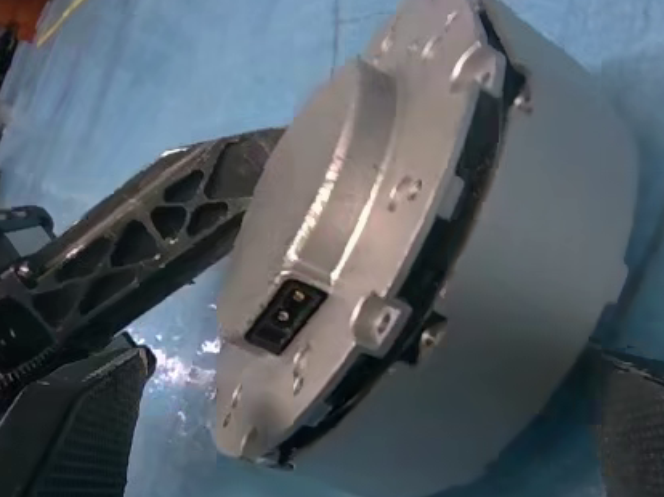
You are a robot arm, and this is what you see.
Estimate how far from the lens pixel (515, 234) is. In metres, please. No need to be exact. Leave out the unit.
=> 0.08
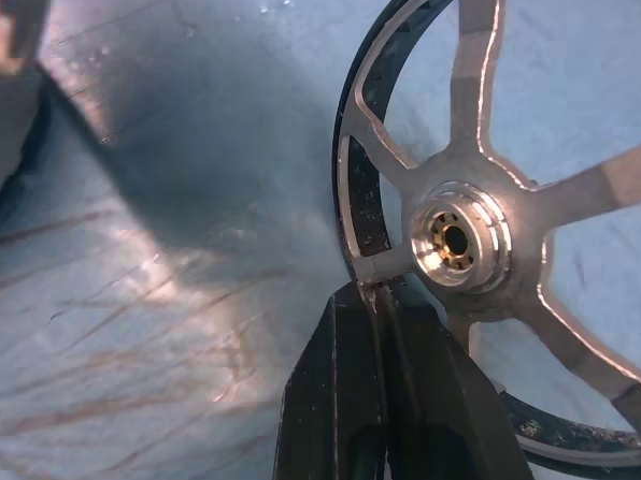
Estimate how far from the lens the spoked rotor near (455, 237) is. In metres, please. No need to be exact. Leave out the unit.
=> 0.08
